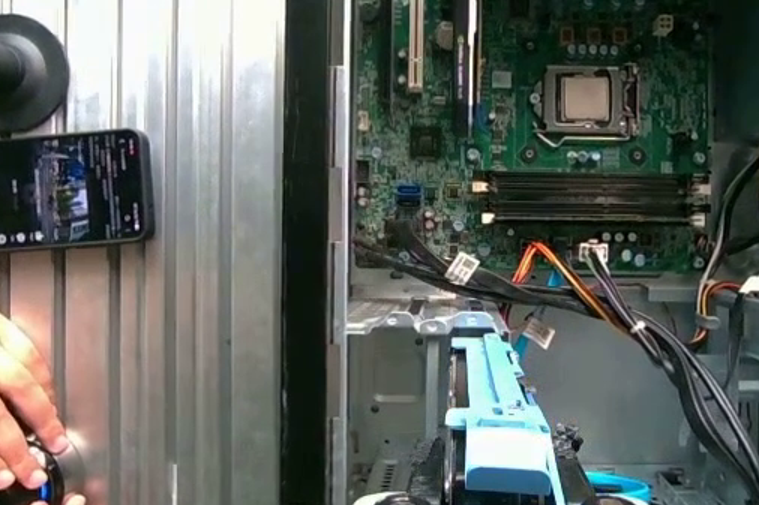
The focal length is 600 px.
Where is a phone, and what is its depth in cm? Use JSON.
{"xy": [77, 188], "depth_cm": 40.8}
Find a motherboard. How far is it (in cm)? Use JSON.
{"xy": [530, 81], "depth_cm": 40.8}
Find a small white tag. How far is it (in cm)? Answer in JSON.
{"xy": [464, 265], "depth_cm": 33.5}
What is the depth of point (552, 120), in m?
0.404
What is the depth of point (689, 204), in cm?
39.6
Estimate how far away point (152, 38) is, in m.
0.420
